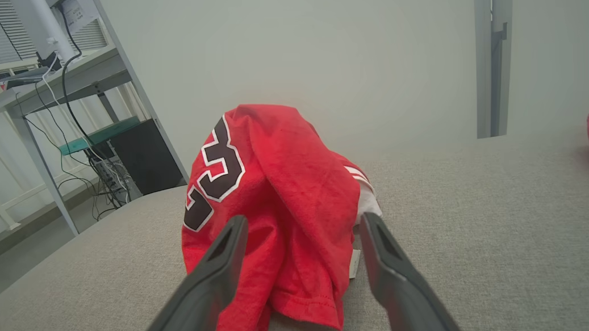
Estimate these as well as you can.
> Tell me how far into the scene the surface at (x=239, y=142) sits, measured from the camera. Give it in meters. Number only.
0.221
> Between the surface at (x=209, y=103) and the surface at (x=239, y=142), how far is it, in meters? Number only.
0.730
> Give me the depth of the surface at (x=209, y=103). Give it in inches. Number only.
35.3
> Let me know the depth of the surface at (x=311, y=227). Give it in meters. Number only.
0.185
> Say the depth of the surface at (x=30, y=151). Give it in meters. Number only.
1.429
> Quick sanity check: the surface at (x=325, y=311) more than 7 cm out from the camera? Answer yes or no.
yes
